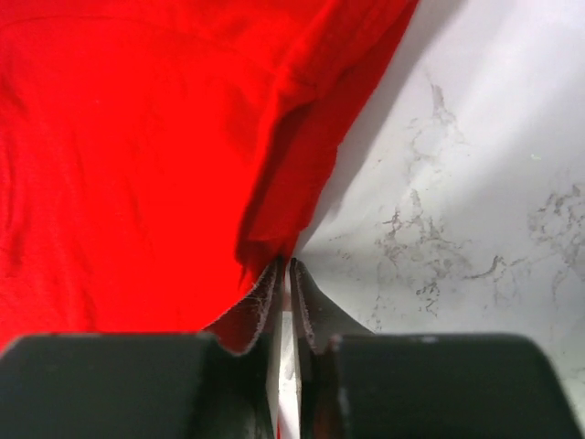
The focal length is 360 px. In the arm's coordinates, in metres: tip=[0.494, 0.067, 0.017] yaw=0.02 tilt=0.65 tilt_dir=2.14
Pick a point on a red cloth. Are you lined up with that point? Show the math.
Red cloth: pixel (174, 130)
Going straight down, the gripper lands at: (286, 270)
Error right in the picture ≈ -0.049 m
Error up in the picture ≈ 0.056 m
Picture right, in the arm's axes = (cos(yaw), sin(yaw)) = (cos(0.02), sin(0.02)) = (1.000, 0.020)
Picture up, in the arm's axes = (-sin(yaw), cos(yaw)) = (-0.020, 1.000)
Move = error right × picture right + error up × picture up = -0.049 × (1.000, 0.020) + 0.056 × (-0.020, 1.000) = (-0.050, 0.055) m
Goal = tip + move = (0.494, 0.067) + (-0.050, 0.055) = (0.444, 0.122) m
Length of the move = √((-0.050)² + 0.055²) = 0.074 m
Lined up (within 0.02 m)? 0.074 ≥ 0.02, so no
